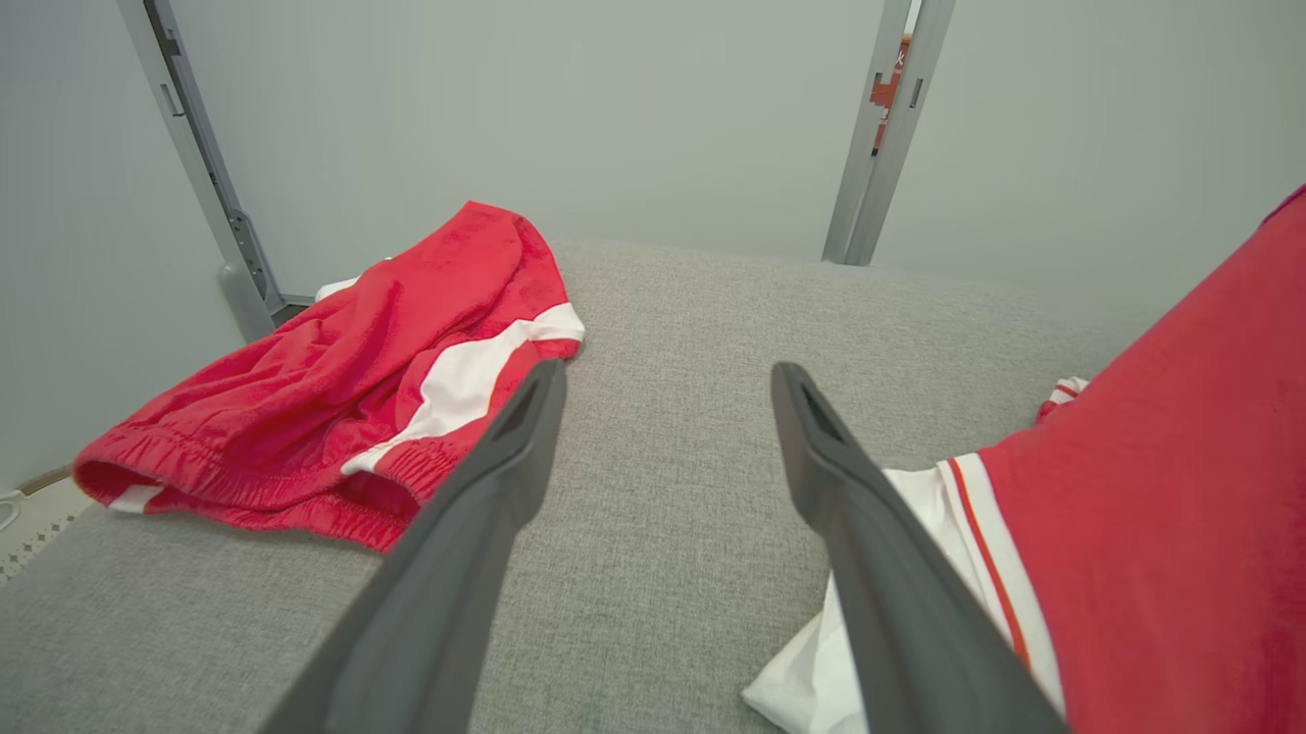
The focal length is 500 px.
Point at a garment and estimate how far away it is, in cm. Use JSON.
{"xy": [310, 436], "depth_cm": 22.5}
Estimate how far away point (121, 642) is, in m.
0.167
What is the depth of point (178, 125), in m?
0.544
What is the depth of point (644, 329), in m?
0.327
